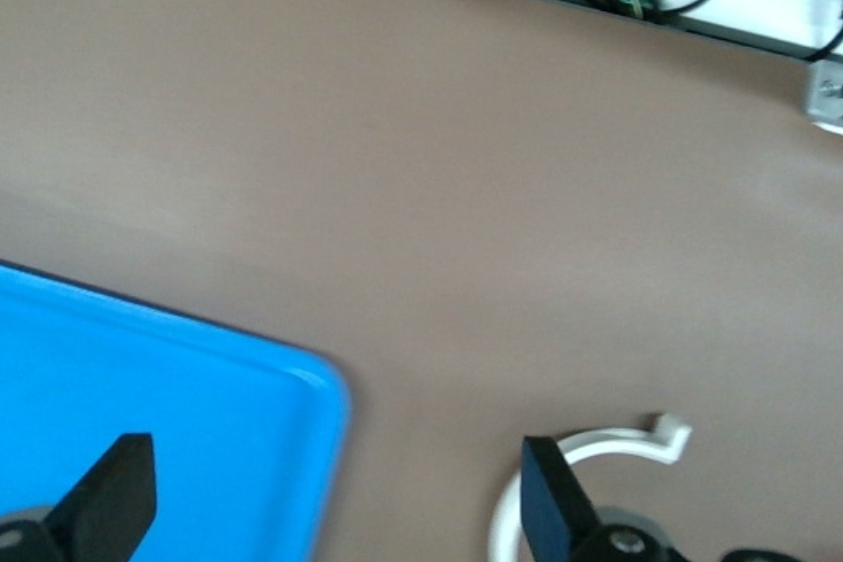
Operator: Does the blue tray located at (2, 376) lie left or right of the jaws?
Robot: left
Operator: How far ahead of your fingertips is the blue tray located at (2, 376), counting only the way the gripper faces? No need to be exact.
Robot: approximately 25 centimeters
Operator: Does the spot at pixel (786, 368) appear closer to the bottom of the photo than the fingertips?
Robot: no
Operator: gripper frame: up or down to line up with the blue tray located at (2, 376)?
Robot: down
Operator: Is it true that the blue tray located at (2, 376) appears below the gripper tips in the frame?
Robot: no
